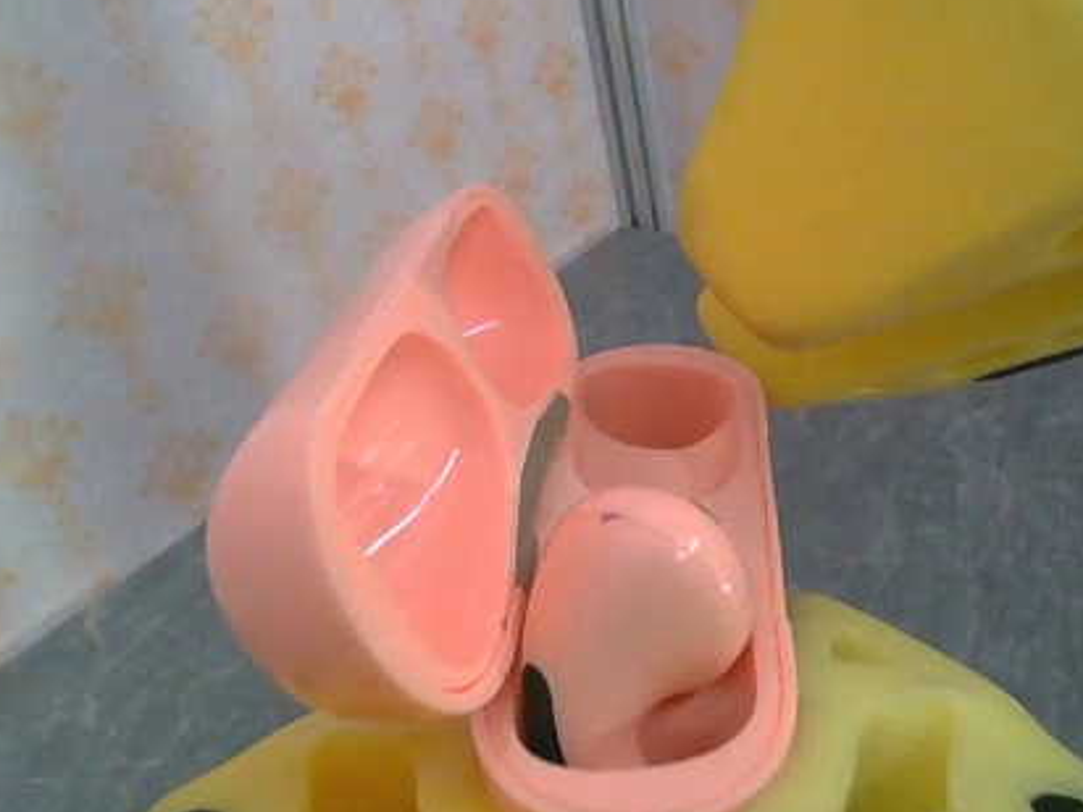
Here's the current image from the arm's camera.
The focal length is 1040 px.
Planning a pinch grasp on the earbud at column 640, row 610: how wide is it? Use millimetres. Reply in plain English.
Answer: The real-world width of the earbud at column 640, row 610 is close to 16 millimetres.
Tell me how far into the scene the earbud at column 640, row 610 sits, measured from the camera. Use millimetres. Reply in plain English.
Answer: From where the picture was taken, the earbud at column 640, row 610 is about 66 millimetres away.
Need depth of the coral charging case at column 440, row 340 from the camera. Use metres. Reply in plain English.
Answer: Measured from the camera, the coral charging case at column 440, row 340 is 0.080 metres away.
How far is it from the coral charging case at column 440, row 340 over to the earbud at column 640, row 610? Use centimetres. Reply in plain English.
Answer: Measured point to point, the coral charging case at column 440, row 340 and the earbud at column 640, row 610 are 2.6 centimetres apart.
